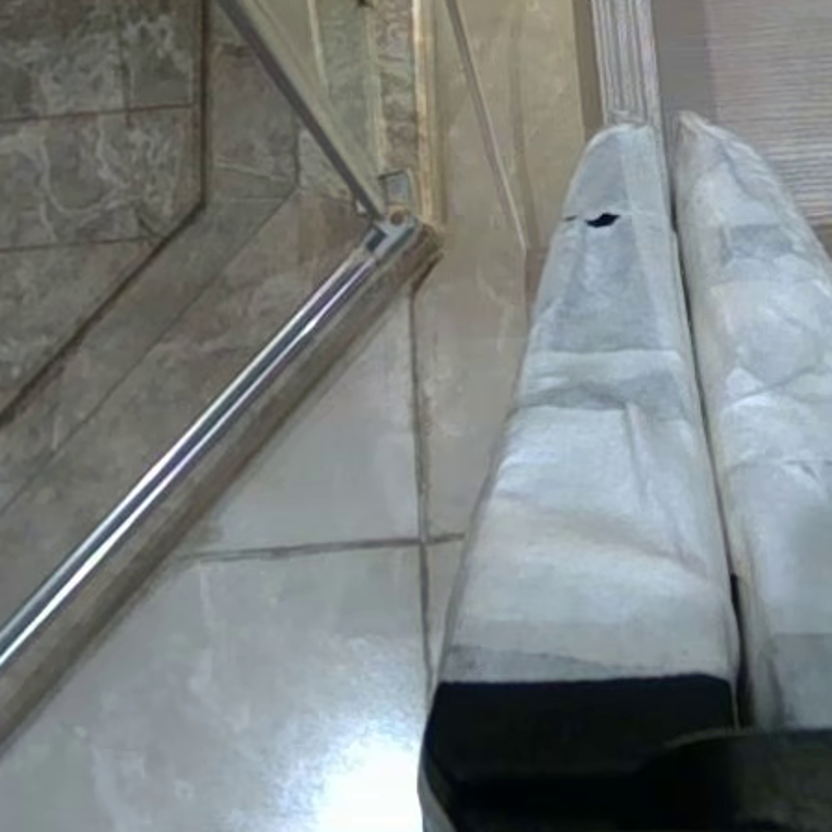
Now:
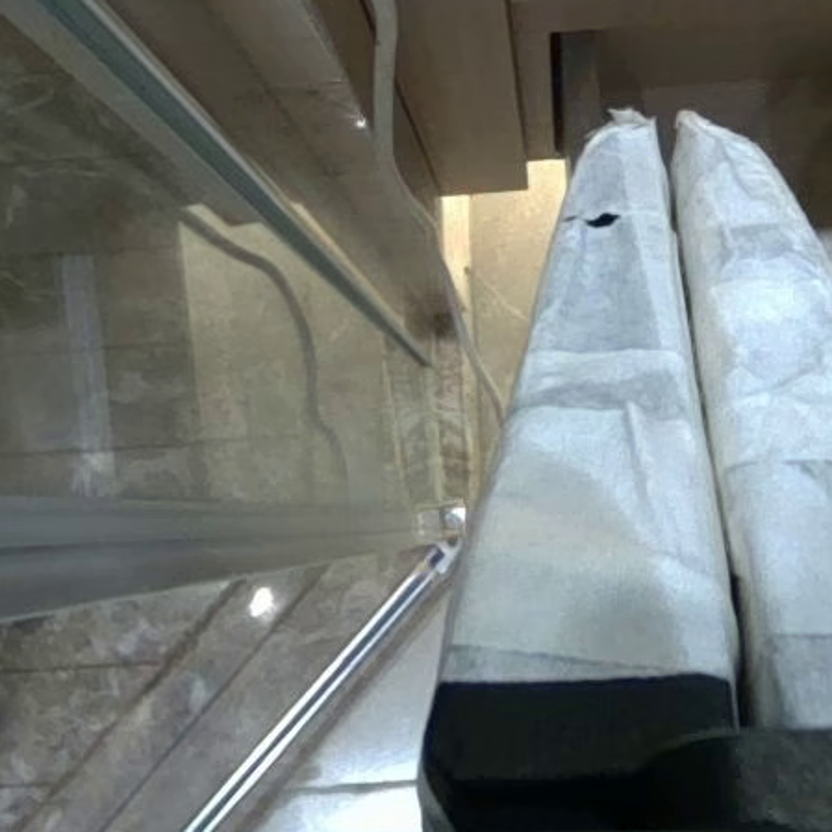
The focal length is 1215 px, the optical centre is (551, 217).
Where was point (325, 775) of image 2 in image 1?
[229, 537]
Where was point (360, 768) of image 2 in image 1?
[277, 525]
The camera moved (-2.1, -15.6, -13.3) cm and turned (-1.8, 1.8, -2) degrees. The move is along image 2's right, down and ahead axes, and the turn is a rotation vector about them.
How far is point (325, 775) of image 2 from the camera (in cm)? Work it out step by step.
Match in image 1: (229, 537)
Lens distortion: small
With the camera's turn undone = (229, 537) rotated by (1.8, -1.8, 2) degrees = (180, 487)
Parallax in y = 487 - 775 = -288 px
Pixels from centre = 487 - 217 = 270 px
Depth = (focal length * move down - pixels from centre * move ahead) / parallax = (1215 * (-15.6) - 270 * (-13.3)) / (-288) = (-18954 - (-3591)) / (-288) = -15363 / (-288) = 53.3 cm
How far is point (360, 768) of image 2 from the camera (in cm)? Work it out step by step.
Match in image 1: (277, 525)
Lens distortion: small
With the camera's turn undone = (277, 525) rotated by (1.8, -1.8, 2) degrees = (229, 477)
Parallax in y = 477 - 768 = -291 px
Pixels from centre = 477 - 217 = 260 px
Depth = (focal length * move down - pixels from centre * move ahead) / parallax = (1215 * (-15.6) - 260 * (-13.3)) / (-291) = (-18954 - (-3458)) / (-291) = -15496 / (-291) = 53.3 cm
